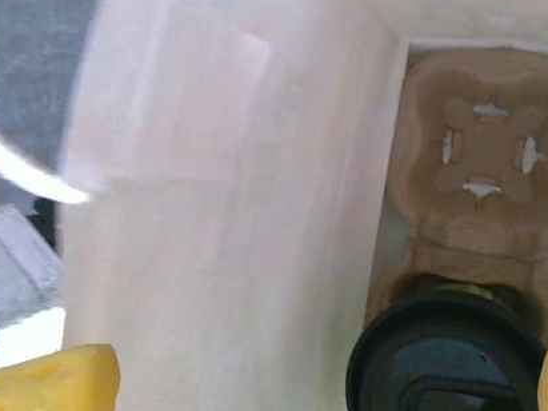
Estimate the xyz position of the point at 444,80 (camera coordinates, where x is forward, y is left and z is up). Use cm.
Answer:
(26.5, -9.0, 6.6)

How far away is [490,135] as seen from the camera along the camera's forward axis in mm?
282

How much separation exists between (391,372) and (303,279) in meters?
0.053

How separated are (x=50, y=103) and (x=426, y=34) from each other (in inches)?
11.77

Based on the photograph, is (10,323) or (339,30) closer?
(10,323)

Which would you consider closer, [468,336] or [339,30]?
[339,30]

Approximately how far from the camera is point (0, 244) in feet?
0.512

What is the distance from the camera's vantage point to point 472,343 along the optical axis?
7.60 inches

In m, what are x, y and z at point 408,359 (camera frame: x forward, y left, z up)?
(0.202, -0.053, -0.060)

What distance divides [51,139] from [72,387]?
0.368 metres

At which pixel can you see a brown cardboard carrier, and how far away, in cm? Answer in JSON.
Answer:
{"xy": [498, 146], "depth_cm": 28.1}

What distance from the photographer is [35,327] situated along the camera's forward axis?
6.10 inches

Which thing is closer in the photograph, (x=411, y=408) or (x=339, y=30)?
(x=339, y=30)

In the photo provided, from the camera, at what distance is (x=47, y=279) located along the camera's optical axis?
0.504 ft

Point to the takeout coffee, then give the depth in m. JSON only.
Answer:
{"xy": [451, 407], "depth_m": 0.198}

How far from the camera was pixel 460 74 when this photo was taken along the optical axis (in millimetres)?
258

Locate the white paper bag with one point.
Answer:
[219,167]

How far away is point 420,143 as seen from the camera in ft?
0.914

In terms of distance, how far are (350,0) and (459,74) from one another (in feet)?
0.374

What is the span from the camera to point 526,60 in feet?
0.790
